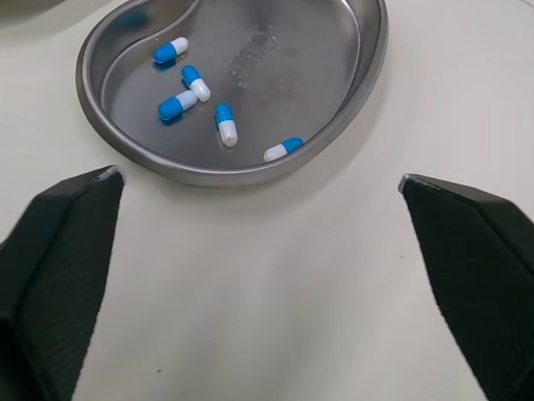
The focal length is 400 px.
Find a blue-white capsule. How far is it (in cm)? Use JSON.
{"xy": [194, 80], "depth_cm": 19.4}
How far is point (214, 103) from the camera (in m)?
0.196
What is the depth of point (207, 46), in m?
0.211
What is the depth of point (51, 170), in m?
0.169
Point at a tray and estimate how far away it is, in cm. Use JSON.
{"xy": [280, 15], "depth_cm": 22.7}
